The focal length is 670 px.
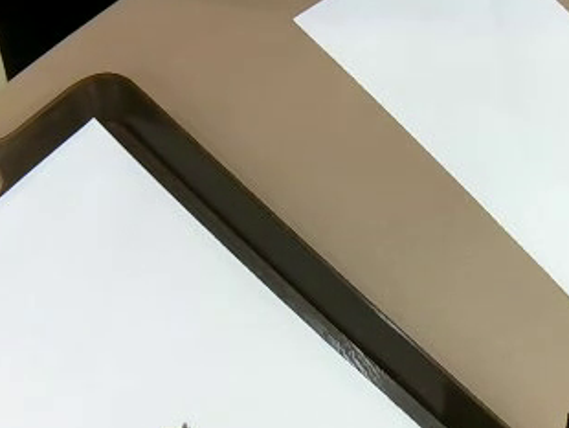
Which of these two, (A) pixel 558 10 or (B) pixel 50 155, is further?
(A) pixel 558 10

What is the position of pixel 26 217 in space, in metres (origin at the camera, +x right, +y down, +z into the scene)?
(-0.164, 0.002, 0.402)

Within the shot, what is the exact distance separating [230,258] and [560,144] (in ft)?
0.871

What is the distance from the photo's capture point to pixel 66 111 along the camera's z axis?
41.6 centimetres

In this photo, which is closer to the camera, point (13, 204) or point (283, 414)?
point (283, 414)

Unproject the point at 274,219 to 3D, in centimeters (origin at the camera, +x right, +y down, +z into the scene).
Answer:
(-0.6, 0.3, 40.0)

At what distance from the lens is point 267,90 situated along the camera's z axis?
0.461m

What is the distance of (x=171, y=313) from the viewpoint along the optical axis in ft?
1.279

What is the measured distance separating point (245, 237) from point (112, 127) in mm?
116

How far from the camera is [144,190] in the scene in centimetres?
41.6

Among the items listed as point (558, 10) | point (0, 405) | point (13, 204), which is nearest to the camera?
point (0, 405)

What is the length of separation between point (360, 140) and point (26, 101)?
0.235 m

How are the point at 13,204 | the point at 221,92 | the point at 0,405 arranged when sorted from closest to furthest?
the point at 0,405 → the point at 13,204 → the point at 221,92

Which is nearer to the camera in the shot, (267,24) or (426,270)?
(426,270)

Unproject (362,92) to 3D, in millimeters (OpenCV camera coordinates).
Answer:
(55, -87, 469)

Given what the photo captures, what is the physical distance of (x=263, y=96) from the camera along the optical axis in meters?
0.459

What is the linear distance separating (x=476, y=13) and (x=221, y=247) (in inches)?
11.34

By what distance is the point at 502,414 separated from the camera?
15.43 inches

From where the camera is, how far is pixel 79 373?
0.370 meters

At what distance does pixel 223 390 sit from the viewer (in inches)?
14.81

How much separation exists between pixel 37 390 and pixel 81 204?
11.8 cm

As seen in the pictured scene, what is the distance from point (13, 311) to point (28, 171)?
0.302 feet

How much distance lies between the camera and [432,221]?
437 mm
